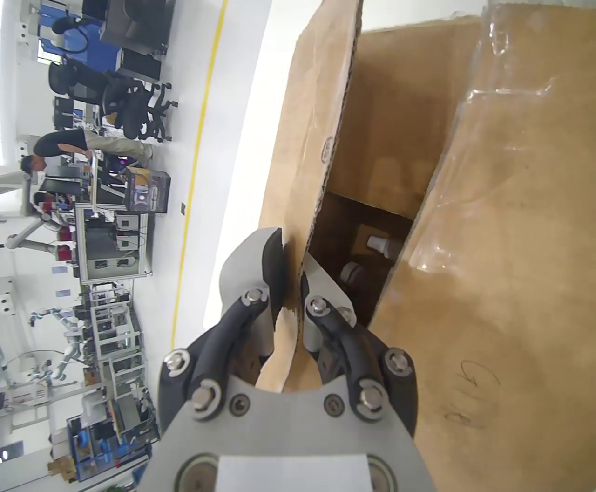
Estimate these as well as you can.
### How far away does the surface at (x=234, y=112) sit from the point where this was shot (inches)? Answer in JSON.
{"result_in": 63.7}

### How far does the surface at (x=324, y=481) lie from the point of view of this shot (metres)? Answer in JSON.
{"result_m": 0.049}

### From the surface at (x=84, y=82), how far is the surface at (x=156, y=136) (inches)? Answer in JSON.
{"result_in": 32.6}

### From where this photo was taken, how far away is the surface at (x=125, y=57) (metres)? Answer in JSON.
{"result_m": 2.488}

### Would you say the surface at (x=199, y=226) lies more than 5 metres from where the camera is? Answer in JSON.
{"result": false}

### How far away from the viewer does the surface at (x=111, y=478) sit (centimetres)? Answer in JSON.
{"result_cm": 375.0}

